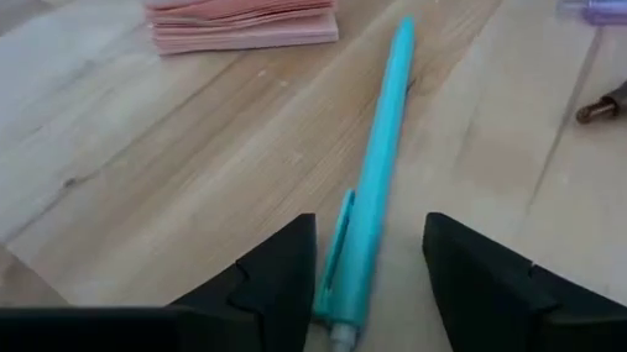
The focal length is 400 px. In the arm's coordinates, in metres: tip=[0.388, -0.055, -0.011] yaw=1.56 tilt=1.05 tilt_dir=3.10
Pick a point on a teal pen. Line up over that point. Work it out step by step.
Teal pen: at (344, 285)
Where the gripper would land: (375, 234)
Error right in the picture: about -0.009 m
Error up in the picture: about -0.015 m
Picture right, in the arm's axes = (cos(yaw), sin(yaw)) = (cos(1.56), sin(1.56)) = (0.011, 1.000)
Picture up, in the arm's axes = (-sin(yaw), cos(yaw)) = (-1.000, 0.011)
Move = error right * picture right + error up * picture up = -0.009 * (0.011, 1.000) + (-0.015) * (-1.000, 0.011) = (0.015, -0.009) m
Goal = tip + move = (0.388, -0.055) + (0.015, -0.009) = (0.403, -0.064) m
Length of the move = sqrt(0.015^2 + (-0.009)^2) = 0.017 m
Lined up to begin with (within 0.02 m)? 0.017 < 0.02, so yes
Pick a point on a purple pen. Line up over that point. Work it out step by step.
Purple pen: at (605, 10)
Where the gripper would land: (375, 234)
Error right in the picture: about 0.112 m
Error up in the picture: about 0.117 m
Picture right, in the arm's axes = (cos(yaw), sin(yaw)) = (cos(1.56), sin(1.56)) = (0.011, 1.000)
Picture up, in the arm's axes = (-sin(yaw), cos(yaw)) = (-1.000, 0.011)
Move = error right * picture right + error up * picture up = 0.112 * (0.011, 1.000) + 0.117 * (-1.000, 0.011) = (-0.116, 0.113) m
Goal = tip + move = (0.388, -0.055) + (-0.116, 0.113) = (0.272, 0.058) m
Length of the move = sqrt((-0.116)^2 + 0.113^2) = 0.162 m
Lined up to begin with (within 0.02 m)? 0.162 >= 0.02, so no
